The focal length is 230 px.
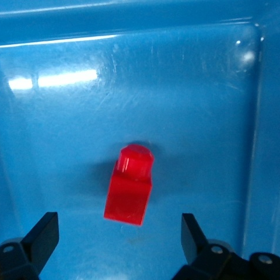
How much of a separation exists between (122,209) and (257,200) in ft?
0.379

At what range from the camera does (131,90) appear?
0.566 ft

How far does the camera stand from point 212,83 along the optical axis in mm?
171

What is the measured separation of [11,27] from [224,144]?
17.6 cm

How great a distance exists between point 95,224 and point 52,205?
1.72 inches

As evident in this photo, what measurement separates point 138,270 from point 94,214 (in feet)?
0.259

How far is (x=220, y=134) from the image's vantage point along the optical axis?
0.183 m

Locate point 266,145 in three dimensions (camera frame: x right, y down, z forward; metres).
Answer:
(0.098, 0.004, 0.177)

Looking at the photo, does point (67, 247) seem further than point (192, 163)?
Yes

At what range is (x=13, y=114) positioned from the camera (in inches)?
7.02

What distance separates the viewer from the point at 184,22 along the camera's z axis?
0.508 feet

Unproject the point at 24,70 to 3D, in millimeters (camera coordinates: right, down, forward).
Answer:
(-88, -53, 168)

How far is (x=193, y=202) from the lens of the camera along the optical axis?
0.203m

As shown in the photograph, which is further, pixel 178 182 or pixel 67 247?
pixel 67 247

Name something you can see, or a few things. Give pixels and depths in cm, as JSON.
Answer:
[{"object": "blue tray", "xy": [274, 146], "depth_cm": 17.0}]

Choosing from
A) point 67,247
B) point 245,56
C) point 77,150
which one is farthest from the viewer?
point 67,247

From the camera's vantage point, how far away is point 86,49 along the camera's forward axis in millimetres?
164

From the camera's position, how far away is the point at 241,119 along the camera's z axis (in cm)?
17.9
